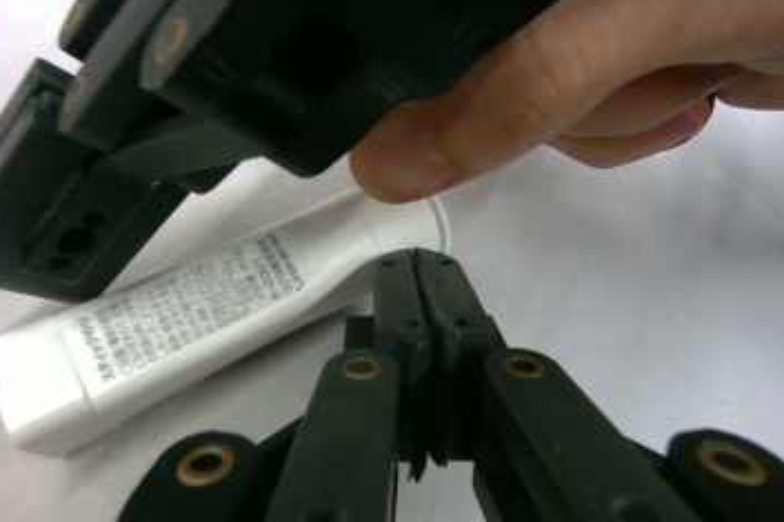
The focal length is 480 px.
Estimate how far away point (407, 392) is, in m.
0.077
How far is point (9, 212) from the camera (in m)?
0.065
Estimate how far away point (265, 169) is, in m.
0.139
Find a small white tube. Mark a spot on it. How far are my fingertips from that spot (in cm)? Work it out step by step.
Where the fingertips would meet: at (414, 287), depth ≈ 11.4 cm
Small white tube: at (87, 365), depth ≈ 8.3 cm
Ahead = object depth - fingertip depth = 8.3 - 11.4 = -3.1 cm
Right of the fingertips ≈ -5.9 cm
Down from the fingertips ≈ 1.2 cm
Distance = √(ahead² + right² + down²) = √((-3.1)² + (-5.9)² + 1.2²) = 6.8 cm
